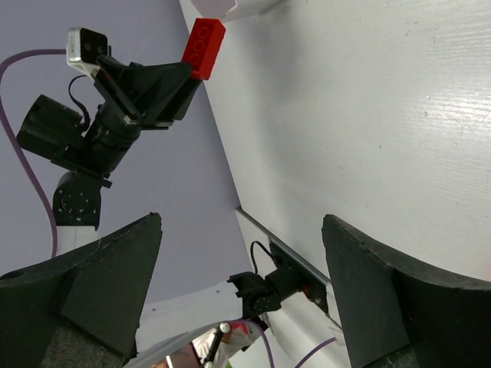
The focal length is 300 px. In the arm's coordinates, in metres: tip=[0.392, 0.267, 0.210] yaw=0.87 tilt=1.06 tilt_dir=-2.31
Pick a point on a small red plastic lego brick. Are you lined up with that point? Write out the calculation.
Small red plastic lego brick: at (207, 34)
Where the gripper would land, going straight down: (484, 109)
Error right in the picture: about -0.245 m
Error up in the picture: about -0.013 m (measured in the arm's xy plane; from this camera angle, the point appears above the landing spot)
Picture right, in the arm's axes = (cos(yaw), sin(yaw)) = (cos(0.87), sin(0.87)) = (0.645, 0.764)
Picture up, in the arm's axes = (-sin(yaw), cos(yaw)) = (-0.764, 0.645)
Move = error right * picture right + error up * picture up = -0.245 * (0.645, 0.764) + (-0.013) * (-0.764, 0.645) = (-0.148, -0.196) m
Target = tip + move = (0.392, 0.267) + (-0.148, -0.196) = (0.244, 0.071) m
Distance to move = sqrt((-0.148)^2 + (-0.196)^2) = 0.246 m
Lined up (within 0.02 m)? 0.246 >= 0.02, so no
